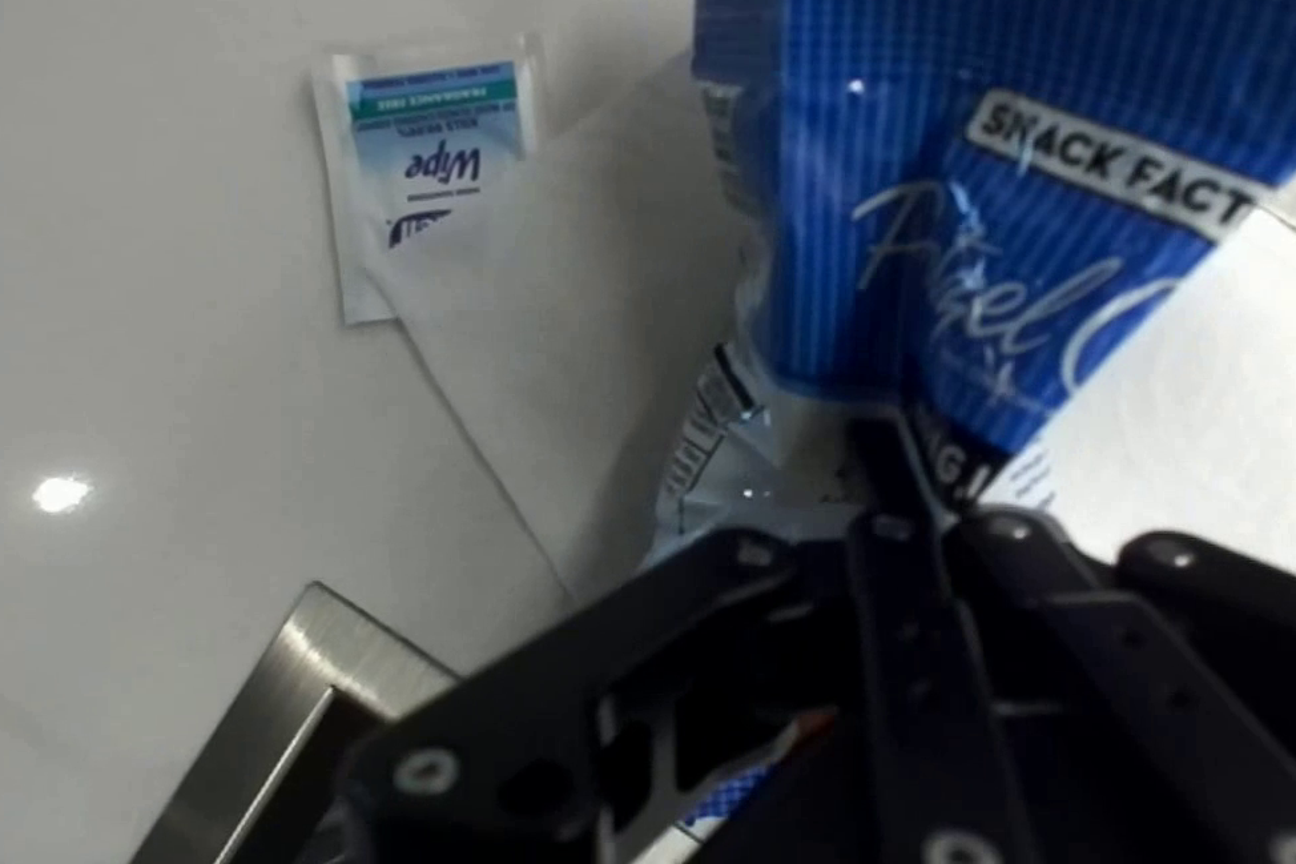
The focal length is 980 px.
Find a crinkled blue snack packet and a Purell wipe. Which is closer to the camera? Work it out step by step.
Crinkled blue snack packet: at (1022, 96), depth ≈ 11.6 cm
Purell wipe: at (425, 103), depth ≈ 22.0 cm
Comparison: 11.6 < 22.0
Closer to the camera: crinkled blue snack packet
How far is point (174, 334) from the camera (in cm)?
22.3
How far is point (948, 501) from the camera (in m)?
0.142
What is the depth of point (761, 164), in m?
0.131
